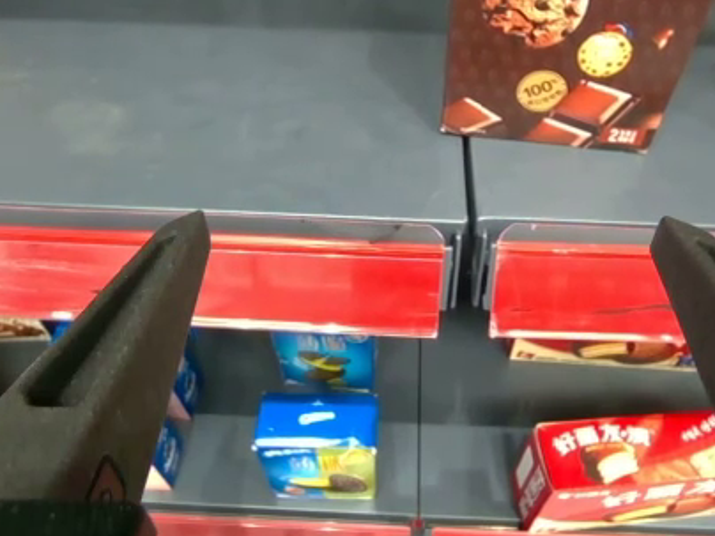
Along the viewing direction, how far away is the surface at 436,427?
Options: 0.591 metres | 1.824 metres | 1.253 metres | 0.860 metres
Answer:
0.591 metres
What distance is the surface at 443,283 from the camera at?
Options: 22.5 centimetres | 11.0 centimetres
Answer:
22.5 centimetres
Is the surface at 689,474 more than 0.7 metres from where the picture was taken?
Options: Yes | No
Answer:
No
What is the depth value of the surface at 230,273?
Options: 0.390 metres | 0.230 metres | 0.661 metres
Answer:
0.230 metres
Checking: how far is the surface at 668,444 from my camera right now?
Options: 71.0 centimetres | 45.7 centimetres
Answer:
45.7 centimetres
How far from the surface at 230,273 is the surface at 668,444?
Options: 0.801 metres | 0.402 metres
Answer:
0.402 metres
